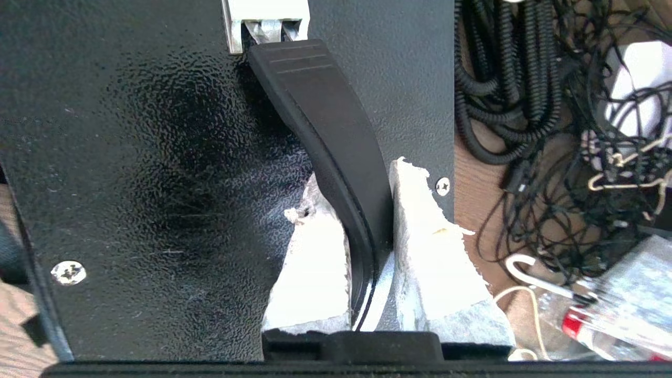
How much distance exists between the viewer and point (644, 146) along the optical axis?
0.665m

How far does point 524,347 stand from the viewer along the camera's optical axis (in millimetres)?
741

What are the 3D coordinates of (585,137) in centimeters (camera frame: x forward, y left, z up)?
(62.5, -46.3, 9.8)

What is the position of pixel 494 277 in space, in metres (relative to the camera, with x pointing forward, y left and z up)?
(0.688, -0.320, -0.179)

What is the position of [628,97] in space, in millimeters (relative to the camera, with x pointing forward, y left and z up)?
(604, -527, 168)

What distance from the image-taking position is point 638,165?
0.664 metres

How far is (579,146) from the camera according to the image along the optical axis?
0.627 meters

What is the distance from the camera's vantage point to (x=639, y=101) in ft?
1.990

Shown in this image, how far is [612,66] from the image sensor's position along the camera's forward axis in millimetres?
612

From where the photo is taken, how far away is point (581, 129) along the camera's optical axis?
2.029 ft

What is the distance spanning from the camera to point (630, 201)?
26.81 inches

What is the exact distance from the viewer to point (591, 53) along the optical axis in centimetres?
60.7
